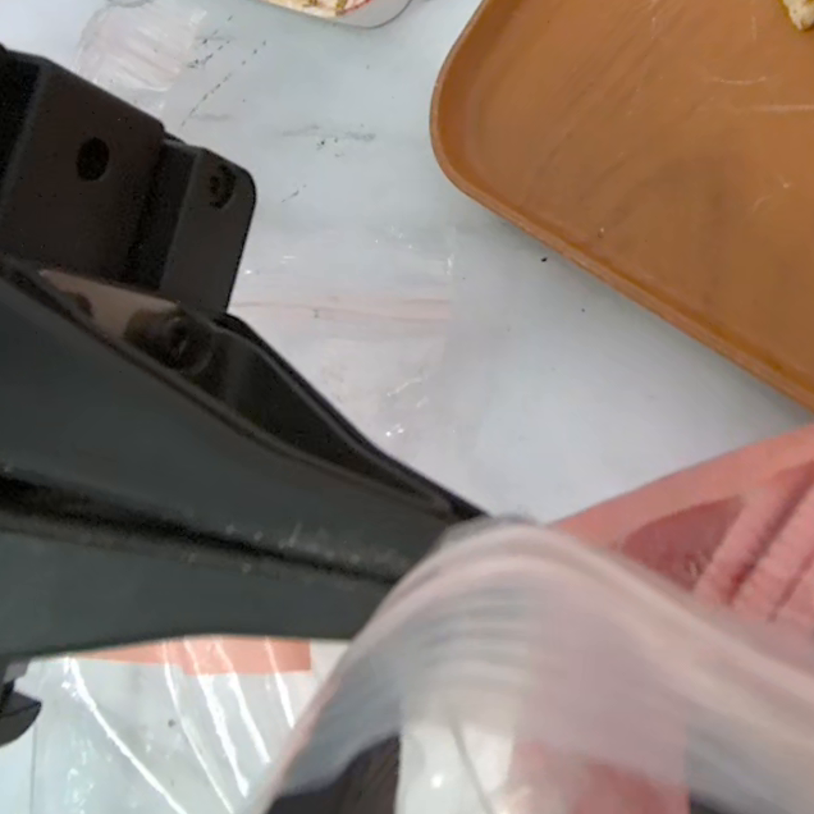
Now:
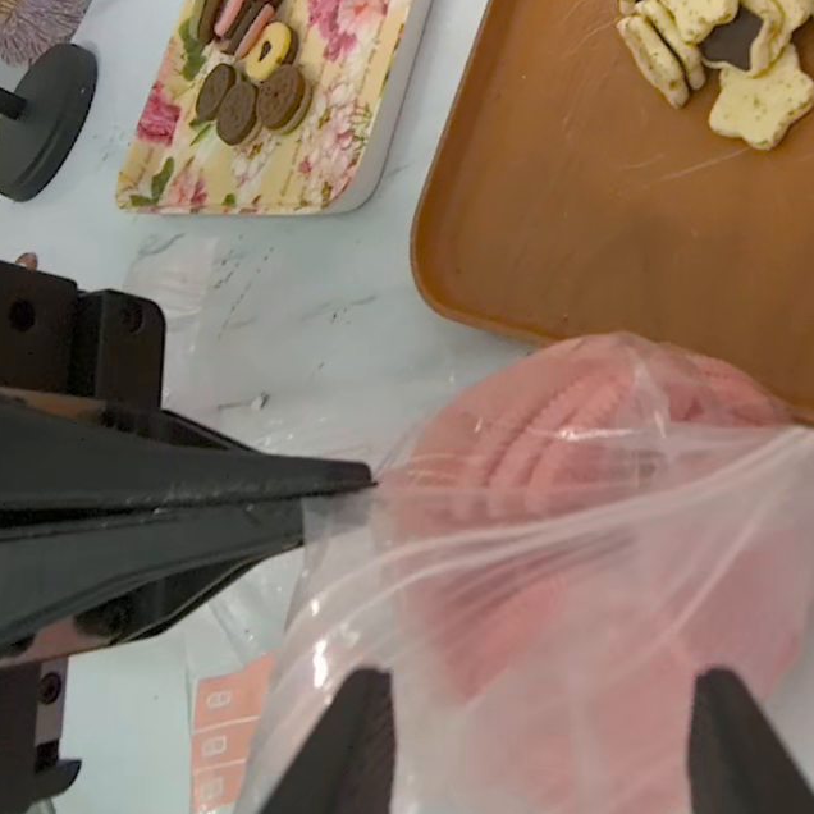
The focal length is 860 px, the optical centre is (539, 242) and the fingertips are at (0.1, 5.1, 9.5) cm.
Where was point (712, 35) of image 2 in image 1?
out of view
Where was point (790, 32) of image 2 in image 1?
out of view
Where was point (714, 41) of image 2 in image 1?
out of view
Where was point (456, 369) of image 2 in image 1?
[456, 250]
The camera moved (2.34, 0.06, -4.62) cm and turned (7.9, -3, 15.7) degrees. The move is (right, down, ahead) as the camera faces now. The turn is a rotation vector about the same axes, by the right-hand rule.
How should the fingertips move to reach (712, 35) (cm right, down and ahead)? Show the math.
In image 1: out of view, so can't triangulate
Depth by eye ≈ 24.9 cm
Right of the camera ≈ 5.0 cm
Down from the camera ≈ -5.6 cm
Offset = (right, down, depth) - fingertips = (5.0, -5.6, 24.9) - (0.1, 5.1, 9.5) = (4.9, -10.7, 15.4) cm
If I closed now, would that point be between the fingertips? no
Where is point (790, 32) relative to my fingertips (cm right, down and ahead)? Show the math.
In image 1: out of view, so can't triangulate
Depth by eye ≈ 23.9 cm
Right of the camera ≈ 7.0 cm
Down from the camera ≈ -5.4 cm
Offset = (right, down, depth) - fingertips = (7.0, -5.4, 23.9) - (0.1, 5.1, 9.5) = (6.9, -10.5, 14.4) cm
If I closed now, would that point be between the fingertips? no
